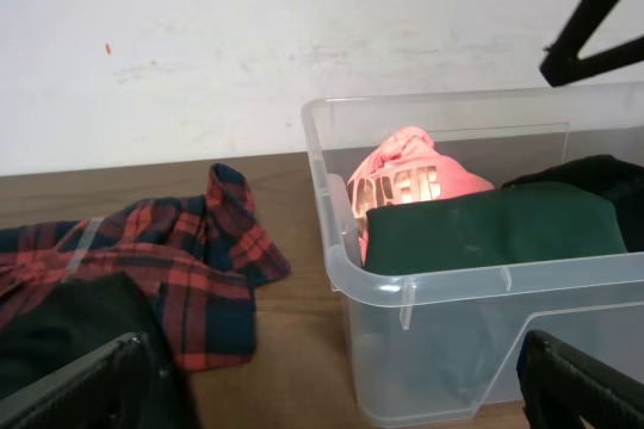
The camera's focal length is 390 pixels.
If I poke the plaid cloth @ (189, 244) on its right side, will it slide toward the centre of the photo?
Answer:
No
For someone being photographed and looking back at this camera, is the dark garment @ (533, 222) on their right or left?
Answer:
Left
